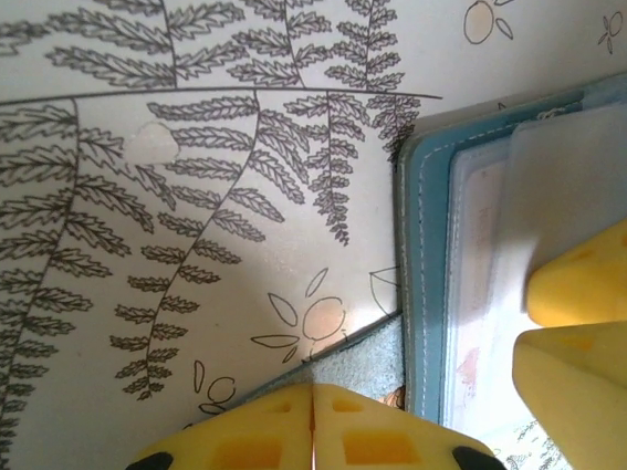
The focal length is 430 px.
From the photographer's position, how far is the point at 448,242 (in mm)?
95

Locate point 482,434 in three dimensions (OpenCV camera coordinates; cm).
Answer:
(5.5, 6.5, 13.8)

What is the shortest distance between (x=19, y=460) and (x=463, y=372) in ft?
0.327

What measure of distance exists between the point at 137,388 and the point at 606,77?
0.443ft

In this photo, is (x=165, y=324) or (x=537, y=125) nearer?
(x=165, y=324)

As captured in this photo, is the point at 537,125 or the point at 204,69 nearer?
the point at 204,69

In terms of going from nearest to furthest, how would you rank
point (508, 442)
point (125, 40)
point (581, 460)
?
point (125, 40) → point (581, 460) → point (508, 442)

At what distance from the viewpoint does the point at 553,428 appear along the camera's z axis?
0.086m

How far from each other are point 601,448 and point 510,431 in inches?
3.73

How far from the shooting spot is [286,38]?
66 mm

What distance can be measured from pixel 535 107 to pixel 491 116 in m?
0.015

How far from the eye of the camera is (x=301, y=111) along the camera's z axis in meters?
0.071

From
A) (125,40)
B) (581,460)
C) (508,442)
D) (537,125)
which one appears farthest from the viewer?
(508,442)

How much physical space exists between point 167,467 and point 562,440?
74 mm

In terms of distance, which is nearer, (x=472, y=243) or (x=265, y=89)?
(x=265, y=89)

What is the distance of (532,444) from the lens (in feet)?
0.584

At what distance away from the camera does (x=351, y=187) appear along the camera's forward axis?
0.269 feet

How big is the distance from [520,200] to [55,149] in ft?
0.317

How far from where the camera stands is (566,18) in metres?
0.101

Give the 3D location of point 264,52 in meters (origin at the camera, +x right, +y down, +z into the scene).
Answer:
(-0.007, -0.027, 0.065)

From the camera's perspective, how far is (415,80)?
3.24 inches

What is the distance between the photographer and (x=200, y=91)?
6.2cm

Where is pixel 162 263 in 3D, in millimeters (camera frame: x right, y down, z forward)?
(-24, 5, 67)
